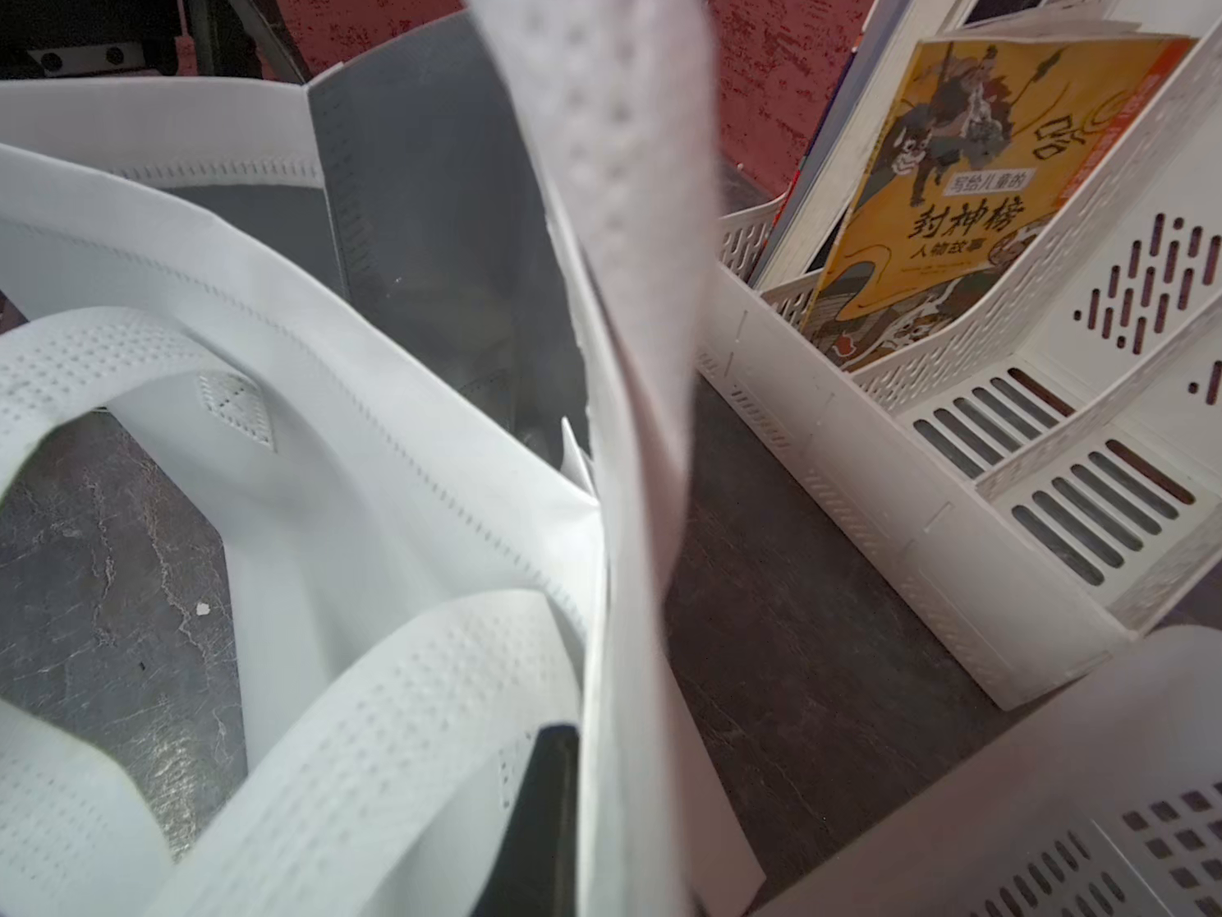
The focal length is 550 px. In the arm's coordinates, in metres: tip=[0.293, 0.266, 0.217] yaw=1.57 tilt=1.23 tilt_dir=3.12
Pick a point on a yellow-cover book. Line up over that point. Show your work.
Yellow-cover book: pixel (1008, 117)
Going straight down, the gripper lands at: (554, 884)
Offset right in the picture ≈ 0.216 m
Offset up in the picture ≈ 0.271 m
Picture right, in the arm's axes = (cos(yaw), sin(yaw)) = (cos(1.57), sin(1.57)) = (0.001, 1.000)
Picture up, in the arm's axes = (-sin(yaw), cos(yaw)) = (-1.000, 0.001)
Move = offset right · picture right + offset up · picture up = 0.216 · (0.001, 1.000) + 0.271 · (-1.000, 0.001) = (-0.271, 0.216) m
New position = tip + move = (0.293, 0.266) + (-0.271, 0.216) = (0.022, 0.482) m
Distance to move = √((-0.271)² + 0.216²) = 0.347 m
Lined up before the move (within 0.02 m)? 0.347 ≥ 0.02, so no
